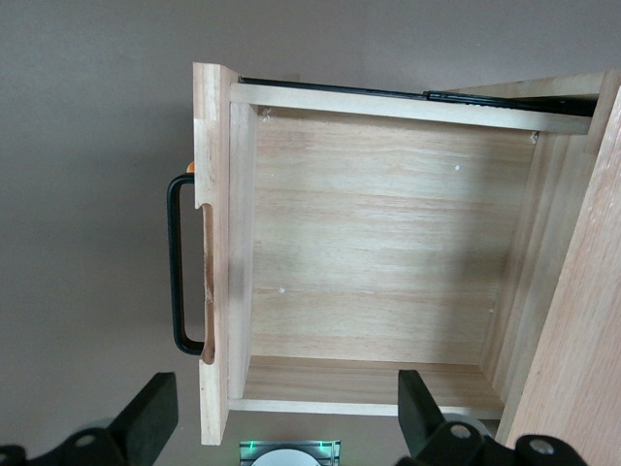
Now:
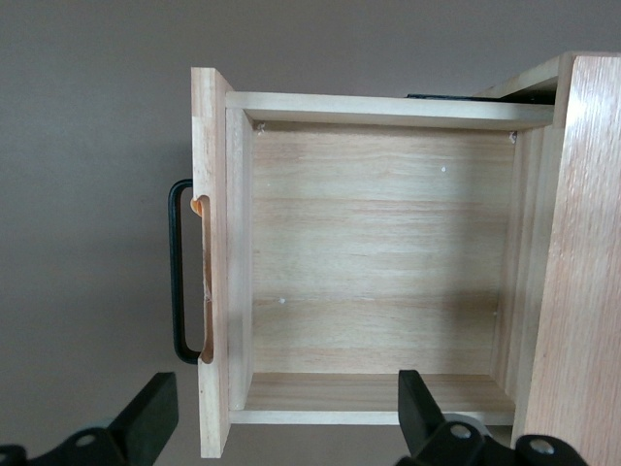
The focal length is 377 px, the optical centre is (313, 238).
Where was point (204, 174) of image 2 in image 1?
[207, 181]
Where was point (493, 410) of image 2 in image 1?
[481, 405]
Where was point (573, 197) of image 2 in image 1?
[593, 227]
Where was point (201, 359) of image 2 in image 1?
[202, 360]
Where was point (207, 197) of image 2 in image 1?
[209, 205]
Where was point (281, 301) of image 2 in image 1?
[281, 291]
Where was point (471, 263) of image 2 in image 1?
[473, 262]
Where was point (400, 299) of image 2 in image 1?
[399, 293]
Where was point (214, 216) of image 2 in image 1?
[217, 225]
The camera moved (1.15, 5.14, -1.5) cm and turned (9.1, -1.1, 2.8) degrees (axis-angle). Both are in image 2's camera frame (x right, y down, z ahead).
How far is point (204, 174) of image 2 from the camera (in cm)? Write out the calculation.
In image 1: (207, 181)
Lens distortion: small
With the camera's turn undone = (207, 181) rotated by (-9.1, 1.1, -2.8) degrees = (215, 246)
Shift in y = 246 - 174 = 72 px
Pixels from centre = 246 - 238 = 8 px
Depth = (focal length * move down - pixels from centre * move ahead) / shift = (377 * 5.14 - 8 * (-1.5)) / 72 = (1937.78 - (-12)) / 72 = 1949.78 / 72 = 27.1 cm
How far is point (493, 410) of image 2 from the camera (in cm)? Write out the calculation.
In image 1: (481, 405)
Lens distortion: small
With the camera's turn undone = (481, 405) rotated by (-9.1, 1.1, -2.8) degrees = (515, 475)
Shift in y = 475 - 410 = 65 px
Pixels from centre = 475 - 238 = 237 px
Depth = (focal length * move down - pixels from centre * move ahead) / shift = (377 * 5.14 - 237 * (-1.5)) / 65 = (1937.78 - (-355.5)) / 65 = 2293.28 / 65 = 35.3 cm
